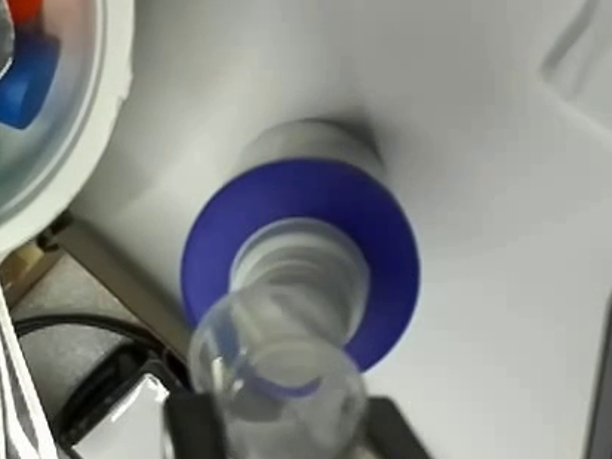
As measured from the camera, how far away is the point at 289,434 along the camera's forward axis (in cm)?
16.4

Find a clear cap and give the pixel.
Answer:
[267, 363]

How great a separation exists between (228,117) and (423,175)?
0.07 metres

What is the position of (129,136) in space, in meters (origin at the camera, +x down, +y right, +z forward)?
(-0.032, -0.060, 0.372)

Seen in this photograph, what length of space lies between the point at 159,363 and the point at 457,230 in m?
0.11

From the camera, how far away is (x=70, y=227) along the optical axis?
36.0 centimetres

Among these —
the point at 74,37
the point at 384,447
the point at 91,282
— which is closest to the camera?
the point at 384,447

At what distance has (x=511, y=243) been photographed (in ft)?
1.24

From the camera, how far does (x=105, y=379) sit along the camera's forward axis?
0.36 meters

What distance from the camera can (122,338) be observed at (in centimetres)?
36.7

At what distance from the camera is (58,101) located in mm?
335

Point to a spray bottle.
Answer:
(300, 242)

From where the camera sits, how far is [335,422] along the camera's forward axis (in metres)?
0.16

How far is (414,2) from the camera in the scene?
364 mm

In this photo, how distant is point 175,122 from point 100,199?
3.7 centimetres

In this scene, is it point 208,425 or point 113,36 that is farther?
point 113,36

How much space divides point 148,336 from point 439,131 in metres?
0.11

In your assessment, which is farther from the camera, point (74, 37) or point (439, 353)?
point (439, 353)

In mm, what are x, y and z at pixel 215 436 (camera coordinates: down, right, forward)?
(28, -12, 149)
